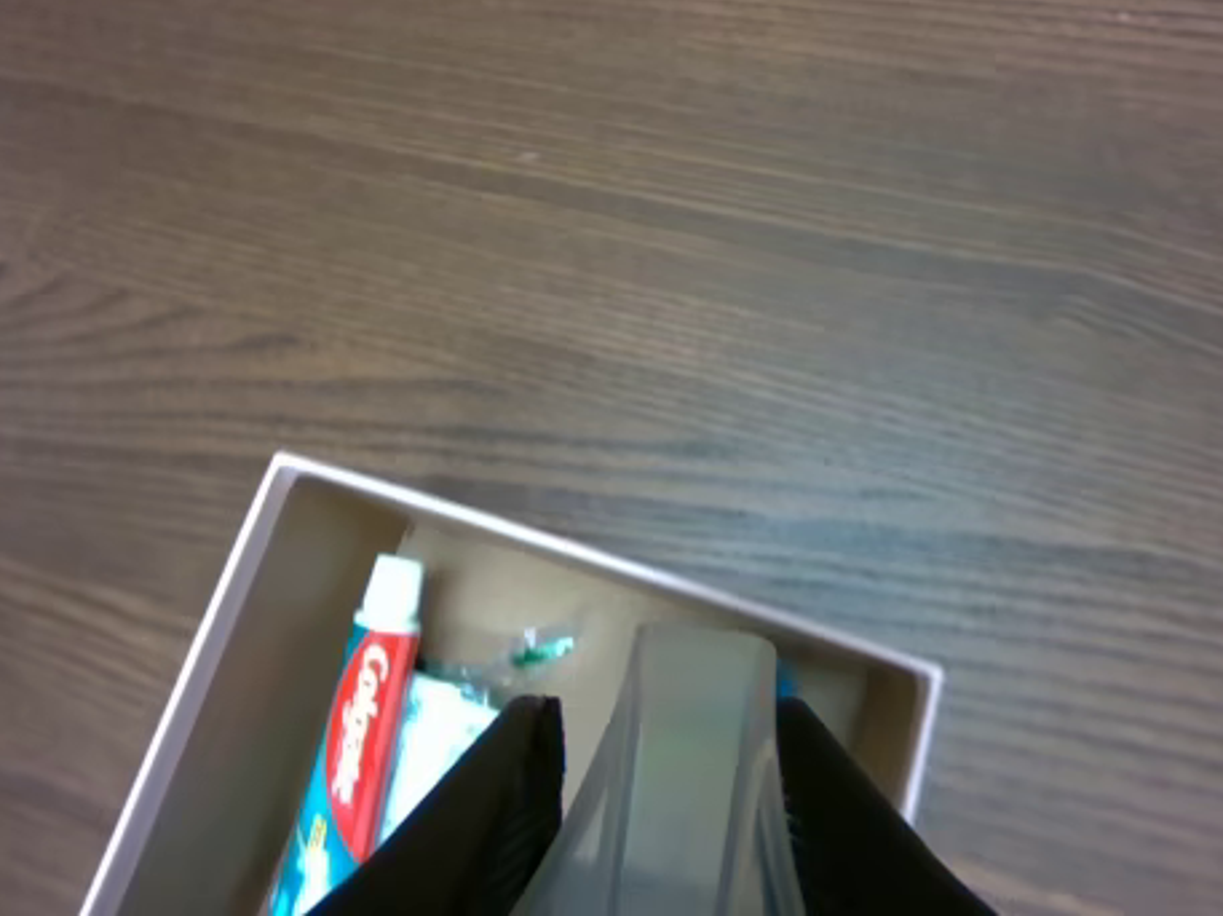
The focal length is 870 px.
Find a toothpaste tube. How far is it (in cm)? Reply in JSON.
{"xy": [341, 818], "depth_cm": 26.9}
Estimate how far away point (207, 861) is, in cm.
25.9
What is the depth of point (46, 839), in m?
0.319
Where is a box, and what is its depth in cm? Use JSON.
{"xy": [215, 794], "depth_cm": 25.4}
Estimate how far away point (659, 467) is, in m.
0.334
